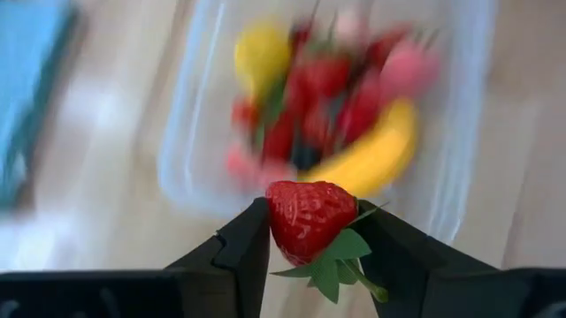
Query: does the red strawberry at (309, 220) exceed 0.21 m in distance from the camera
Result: no
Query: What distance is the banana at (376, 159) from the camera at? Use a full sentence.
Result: The estimated depth of the banana at (376, 159) from the camera is 19.1 cm.
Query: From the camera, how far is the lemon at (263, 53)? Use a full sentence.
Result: From the lens, the lemon at (263, 53) is about 20.9 cm away.
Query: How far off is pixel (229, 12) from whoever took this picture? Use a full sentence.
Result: Pixel (229, 12) appears at a camera distance of 27.1 cm.
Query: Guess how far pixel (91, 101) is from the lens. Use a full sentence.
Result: From where the picture was taken, pixel (91, 101) is about 27.4 cm away.
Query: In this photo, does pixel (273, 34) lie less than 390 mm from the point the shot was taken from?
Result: yes
